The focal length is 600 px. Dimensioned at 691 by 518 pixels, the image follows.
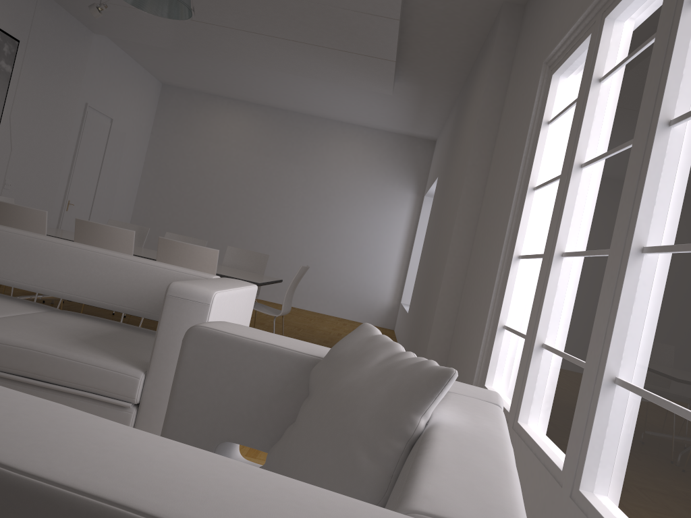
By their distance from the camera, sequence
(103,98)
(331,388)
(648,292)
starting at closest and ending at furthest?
(331,388), (648,292), (103,98)

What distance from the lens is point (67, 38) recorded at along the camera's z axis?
24.9 feet

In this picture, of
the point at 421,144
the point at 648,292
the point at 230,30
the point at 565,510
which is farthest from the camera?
the point at 421,144

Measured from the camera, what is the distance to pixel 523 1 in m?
5.01

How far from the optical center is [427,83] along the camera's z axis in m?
7.72

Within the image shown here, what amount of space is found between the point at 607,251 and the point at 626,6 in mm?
1139

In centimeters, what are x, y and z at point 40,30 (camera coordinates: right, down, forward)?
(-359, -255, 703)

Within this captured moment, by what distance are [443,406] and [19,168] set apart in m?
7.46

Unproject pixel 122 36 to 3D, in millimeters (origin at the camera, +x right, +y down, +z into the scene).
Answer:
(-2983, -2815, 8002)

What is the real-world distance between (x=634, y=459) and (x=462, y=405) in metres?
0.78

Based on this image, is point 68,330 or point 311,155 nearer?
point 68,330

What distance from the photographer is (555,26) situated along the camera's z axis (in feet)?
12.0

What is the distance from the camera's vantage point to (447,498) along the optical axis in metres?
0.66

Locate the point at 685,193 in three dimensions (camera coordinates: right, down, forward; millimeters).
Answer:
(954, -150, 1680)

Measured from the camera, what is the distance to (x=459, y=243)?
16.5ft

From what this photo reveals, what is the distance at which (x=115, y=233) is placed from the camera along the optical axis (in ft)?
14.8

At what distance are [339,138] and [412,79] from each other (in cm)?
339

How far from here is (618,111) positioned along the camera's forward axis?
2365 mm

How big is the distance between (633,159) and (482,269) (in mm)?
2356

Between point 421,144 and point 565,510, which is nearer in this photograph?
point 565,510

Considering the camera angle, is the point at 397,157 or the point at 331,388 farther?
the point at 397,157

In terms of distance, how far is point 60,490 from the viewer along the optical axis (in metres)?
0.50

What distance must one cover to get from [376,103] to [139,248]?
15.4ft
